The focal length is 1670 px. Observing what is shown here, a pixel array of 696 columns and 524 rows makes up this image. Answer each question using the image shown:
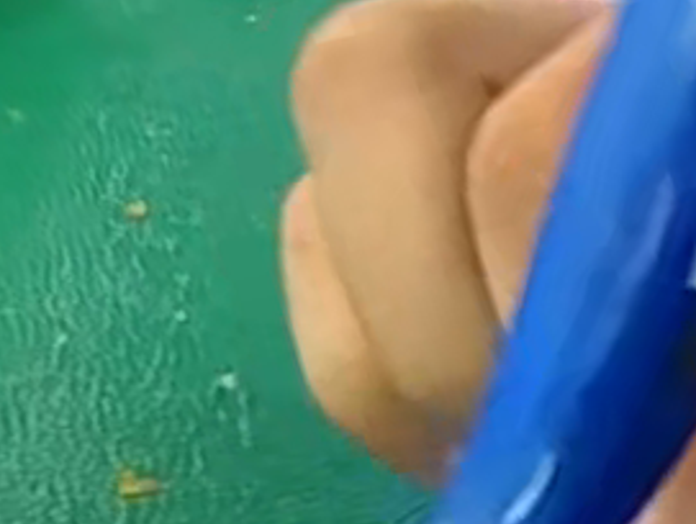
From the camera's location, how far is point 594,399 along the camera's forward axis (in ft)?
0.289

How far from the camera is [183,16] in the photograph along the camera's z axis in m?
0.301

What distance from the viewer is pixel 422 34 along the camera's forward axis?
0.426ft

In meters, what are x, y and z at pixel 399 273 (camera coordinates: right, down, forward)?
(0.004, 0.001, 0.128)

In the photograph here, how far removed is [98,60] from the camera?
0.920 ft

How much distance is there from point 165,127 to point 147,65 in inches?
1.04

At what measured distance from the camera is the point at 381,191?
128mm

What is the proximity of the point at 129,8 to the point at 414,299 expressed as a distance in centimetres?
19.0

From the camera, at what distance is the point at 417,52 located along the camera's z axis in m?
0.129

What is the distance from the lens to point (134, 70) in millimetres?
273

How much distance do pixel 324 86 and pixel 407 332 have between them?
21 millimetres

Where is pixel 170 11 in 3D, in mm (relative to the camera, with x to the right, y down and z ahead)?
(-32, -46, 303)

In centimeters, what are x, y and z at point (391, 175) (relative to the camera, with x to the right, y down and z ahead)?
(0.3, -0.7, 12.8)

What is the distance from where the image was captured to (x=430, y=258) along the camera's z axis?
126 mm

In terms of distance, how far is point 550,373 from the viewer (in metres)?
0.089
